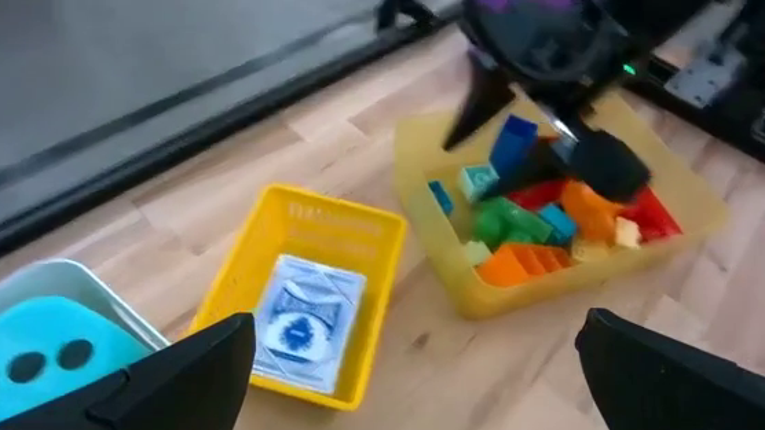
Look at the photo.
Operator: Is the card box at (299, 319) located on the left relative to the gripper in this image?
Robot: Yes
Operator: How far is the teal die at (15, 349) from the end of the gripper fingers? Use a full sentence.
Robot: The teal die at (15, 349) is located 22.8 centimeters from the end effector's fingertips.
Operator: How far forward, along the gripper's axis, is the card box at (299, 319) from the tips of the jaws? Use a full sentence.
Robot: The remaining forward travel before the fingers are even with the card box at (299, 319) is 17.2 centimeters.
Operator: Fingertips: closer than 9.9 centimeters to the small yellow bin at (238, 261)?
Robot: No
